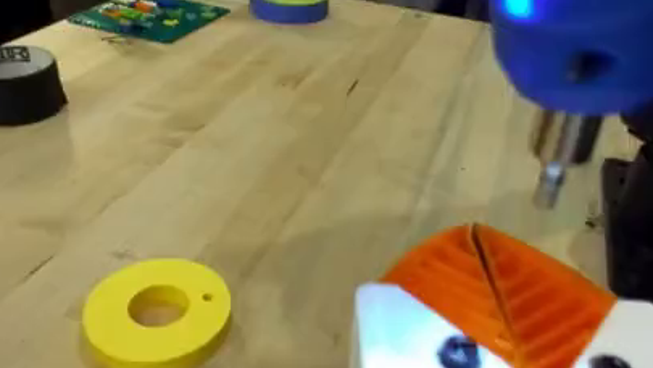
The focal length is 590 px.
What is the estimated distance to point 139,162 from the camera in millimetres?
529

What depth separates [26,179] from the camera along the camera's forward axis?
0.493 m

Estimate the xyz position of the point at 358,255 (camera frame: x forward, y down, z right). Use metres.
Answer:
(0.440, 0.054, 0.024)

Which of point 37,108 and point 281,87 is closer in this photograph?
point 37,108

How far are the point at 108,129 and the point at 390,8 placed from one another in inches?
22.03

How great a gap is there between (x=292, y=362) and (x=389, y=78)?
0.458m

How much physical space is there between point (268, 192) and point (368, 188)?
0.292ft

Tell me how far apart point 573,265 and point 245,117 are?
1.140 feet

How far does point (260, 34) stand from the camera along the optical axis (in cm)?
82.3

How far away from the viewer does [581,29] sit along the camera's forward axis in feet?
0.272

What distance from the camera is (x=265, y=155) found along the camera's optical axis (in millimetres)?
553

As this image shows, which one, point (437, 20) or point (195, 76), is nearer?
point (195, 76)

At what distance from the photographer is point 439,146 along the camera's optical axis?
1.946ft

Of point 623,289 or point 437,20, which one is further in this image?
point 437,20

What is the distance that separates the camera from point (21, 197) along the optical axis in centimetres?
47.1

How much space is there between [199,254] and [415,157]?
0.792 ft

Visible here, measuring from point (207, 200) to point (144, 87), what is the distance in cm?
23.0

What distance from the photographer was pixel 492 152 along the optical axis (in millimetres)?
591

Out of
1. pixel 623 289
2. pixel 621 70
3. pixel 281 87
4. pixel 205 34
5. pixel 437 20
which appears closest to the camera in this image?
pixel 621 70

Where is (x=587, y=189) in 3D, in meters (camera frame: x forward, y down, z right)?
(0.545, 0.005, 0.243)

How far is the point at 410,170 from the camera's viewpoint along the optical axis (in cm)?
55.0

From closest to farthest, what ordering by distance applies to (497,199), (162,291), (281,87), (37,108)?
1. (162,291)
2. (497,199)
3. (37,108)
4. (281,87)

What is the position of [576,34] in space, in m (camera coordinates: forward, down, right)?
(0.084, -0.021, 0.035)
